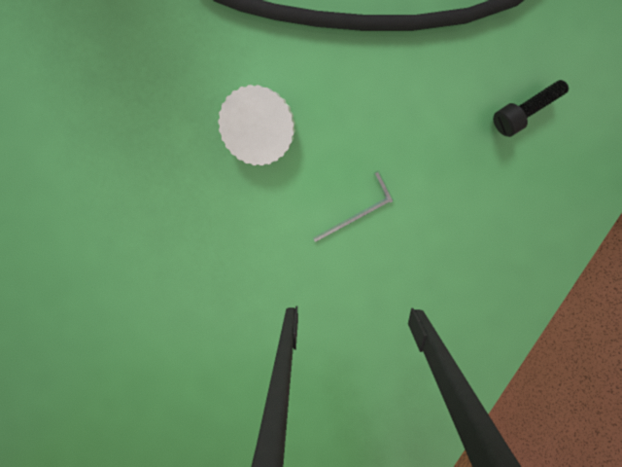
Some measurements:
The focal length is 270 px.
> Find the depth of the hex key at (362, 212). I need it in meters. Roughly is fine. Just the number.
0.17
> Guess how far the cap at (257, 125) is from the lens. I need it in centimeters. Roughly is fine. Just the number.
14
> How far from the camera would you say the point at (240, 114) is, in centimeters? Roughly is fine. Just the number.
14
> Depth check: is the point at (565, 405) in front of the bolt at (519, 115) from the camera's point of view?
Nope.
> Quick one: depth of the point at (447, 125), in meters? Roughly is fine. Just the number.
0.15
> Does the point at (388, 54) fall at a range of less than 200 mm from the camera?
Yep.
